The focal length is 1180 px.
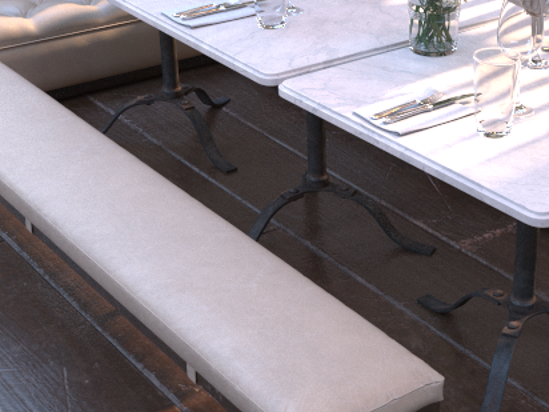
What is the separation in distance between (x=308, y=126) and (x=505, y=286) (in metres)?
0.68

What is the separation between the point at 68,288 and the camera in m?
3.11

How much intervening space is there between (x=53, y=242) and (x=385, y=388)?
947 mm

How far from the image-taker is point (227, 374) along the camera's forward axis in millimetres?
2085

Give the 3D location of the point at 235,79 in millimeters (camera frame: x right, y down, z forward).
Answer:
(-142, -469, 4414)

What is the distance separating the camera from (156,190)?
271 cm

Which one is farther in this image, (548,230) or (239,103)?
(239,103)

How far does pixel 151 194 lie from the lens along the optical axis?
8.82 ft

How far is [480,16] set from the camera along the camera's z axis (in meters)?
2.89

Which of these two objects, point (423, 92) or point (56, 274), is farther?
point (56, 274)

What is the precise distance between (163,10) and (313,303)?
1.06m

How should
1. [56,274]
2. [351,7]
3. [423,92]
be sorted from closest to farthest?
[423,92]
[351,7]
[56,274]

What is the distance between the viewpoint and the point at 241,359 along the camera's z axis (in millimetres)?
2099

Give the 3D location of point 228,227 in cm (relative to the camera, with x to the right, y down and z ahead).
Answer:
(-10, 5, 254)

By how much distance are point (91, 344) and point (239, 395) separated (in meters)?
0.91

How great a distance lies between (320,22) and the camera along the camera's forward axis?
9.44ft

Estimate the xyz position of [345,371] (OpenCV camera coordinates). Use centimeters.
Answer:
(12, 29, 205)

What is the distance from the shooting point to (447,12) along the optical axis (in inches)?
102

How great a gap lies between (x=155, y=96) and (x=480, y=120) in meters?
1.85

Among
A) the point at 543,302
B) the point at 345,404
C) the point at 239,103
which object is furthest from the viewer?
the point at 239,103

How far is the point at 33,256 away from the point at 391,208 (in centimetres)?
101

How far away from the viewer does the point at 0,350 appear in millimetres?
2873
